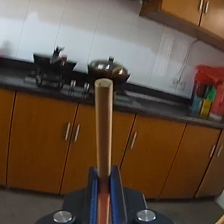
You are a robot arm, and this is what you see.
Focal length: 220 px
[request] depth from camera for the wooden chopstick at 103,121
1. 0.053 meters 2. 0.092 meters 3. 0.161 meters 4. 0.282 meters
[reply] 2
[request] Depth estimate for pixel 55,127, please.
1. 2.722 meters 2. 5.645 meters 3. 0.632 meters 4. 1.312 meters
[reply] 4
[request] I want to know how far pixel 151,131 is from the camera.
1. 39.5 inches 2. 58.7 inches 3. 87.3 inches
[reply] 2
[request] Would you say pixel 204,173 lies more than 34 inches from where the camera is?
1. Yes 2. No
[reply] 1
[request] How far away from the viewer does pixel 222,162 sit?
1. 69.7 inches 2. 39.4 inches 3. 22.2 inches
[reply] 1
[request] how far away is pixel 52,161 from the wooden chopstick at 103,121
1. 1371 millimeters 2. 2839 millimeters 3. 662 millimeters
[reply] 1
